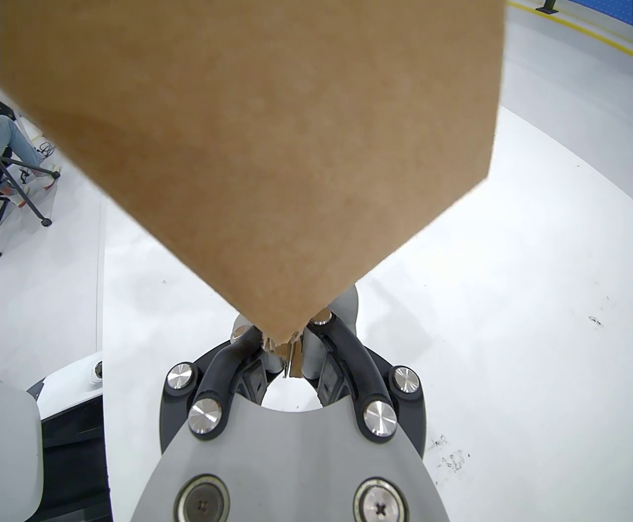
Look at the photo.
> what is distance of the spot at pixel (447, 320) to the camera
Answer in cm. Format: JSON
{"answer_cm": 20.3}
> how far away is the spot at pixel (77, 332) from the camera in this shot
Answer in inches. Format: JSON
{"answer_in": 40.4}
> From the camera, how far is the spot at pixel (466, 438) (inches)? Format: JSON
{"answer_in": 6.4}
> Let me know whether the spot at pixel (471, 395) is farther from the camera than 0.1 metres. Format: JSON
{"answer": true}
